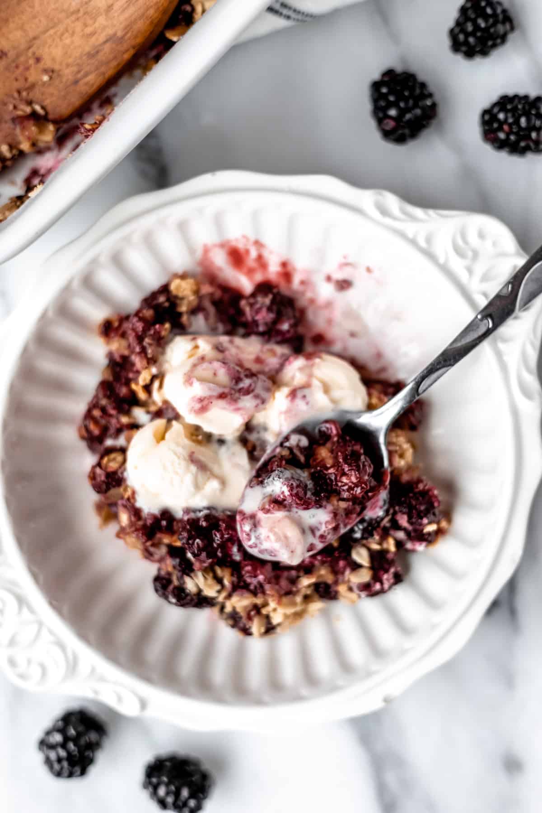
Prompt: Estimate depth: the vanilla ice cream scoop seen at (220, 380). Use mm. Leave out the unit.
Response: 349

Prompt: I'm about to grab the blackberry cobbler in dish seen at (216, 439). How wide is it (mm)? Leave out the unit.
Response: 115

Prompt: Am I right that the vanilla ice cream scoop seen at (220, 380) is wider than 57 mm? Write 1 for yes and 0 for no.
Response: 0

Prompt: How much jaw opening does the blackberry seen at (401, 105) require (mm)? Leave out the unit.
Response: 20

